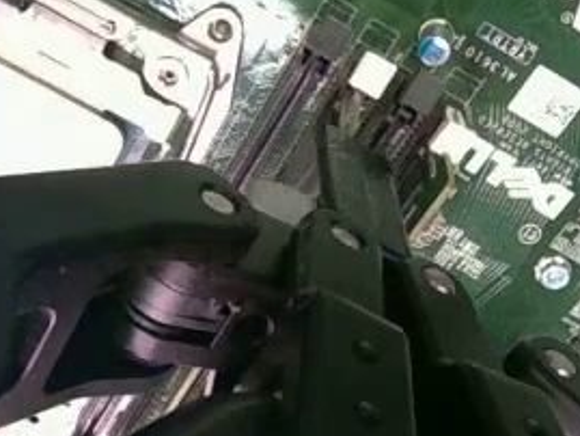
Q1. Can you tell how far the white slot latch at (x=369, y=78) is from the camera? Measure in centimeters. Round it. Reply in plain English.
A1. The white slot latch at (x=369, y=78) lies at roughly 16 cm from the camera.

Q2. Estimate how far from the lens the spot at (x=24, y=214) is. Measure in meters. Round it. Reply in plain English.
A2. From the viewpoint of this photo, the spot at (x=24, y=214) is 0.09 m away.

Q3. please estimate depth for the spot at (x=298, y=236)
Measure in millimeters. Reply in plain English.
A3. The distance between the lens and the spot at (x=298, y=236) is 129 mm.

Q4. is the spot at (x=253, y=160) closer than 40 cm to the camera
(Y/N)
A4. Y

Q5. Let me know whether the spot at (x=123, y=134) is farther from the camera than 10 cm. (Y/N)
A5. Y

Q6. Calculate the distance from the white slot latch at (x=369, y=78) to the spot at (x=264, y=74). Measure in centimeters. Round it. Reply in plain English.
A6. The vector from the white slot latch at (x=369, y=78) to the spot at (x=264, y=74) has a length of 3 cm.

